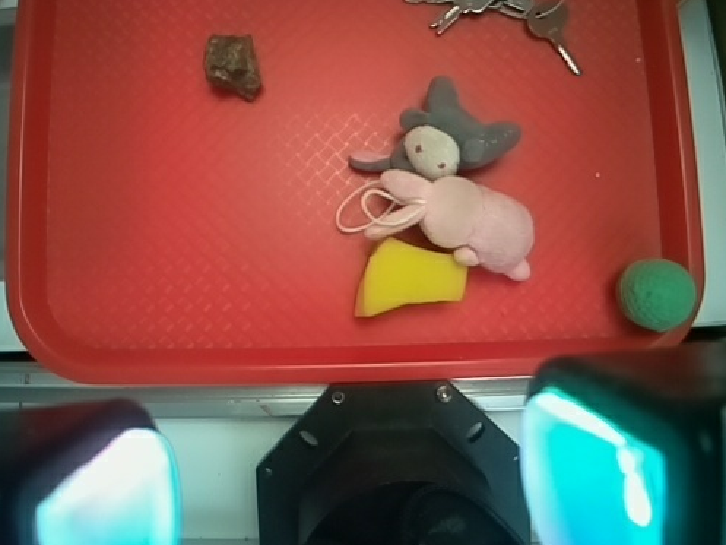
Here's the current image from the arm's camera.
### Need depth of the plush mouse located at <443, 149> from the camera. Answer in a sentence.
Its depth is about 24.4 cm.

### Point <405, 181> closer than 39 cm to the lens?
Yes

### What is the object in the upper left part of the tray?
It is a small, rough brown stone.

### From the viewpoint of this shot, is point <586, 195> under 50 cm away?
Yes

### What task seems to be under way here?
Picking up objects from a tray

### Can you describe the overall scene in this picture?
A red tray holds a few small items, including soft plush animals, a yellow piece that looks like sponge, a green ball, a brown stone and some keys. A black mount and two glowing blue-green gripper fingertips are visible along the bottom edge.

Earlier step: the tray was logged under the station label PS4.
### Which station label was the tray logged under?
The tray was logged under station label PS4.

